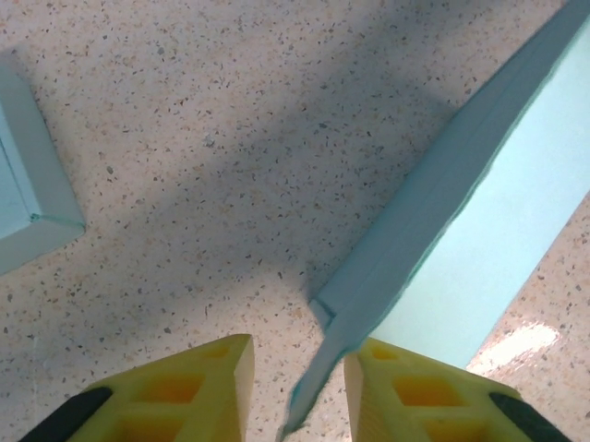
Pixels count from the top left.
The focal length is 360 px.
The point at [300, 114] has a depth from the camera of 23 cm.
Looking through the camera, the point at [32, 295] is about 21 cm away.
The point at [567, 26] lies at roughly 12 cm from the camera.
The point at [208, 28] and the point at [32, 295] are 20 cm apart.
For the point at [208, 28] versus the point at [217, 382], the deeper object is the point at [208, 28].
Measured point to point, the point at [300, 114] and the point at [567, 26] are 14 cm apart.
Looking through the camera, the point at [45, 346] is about 21 cm away.
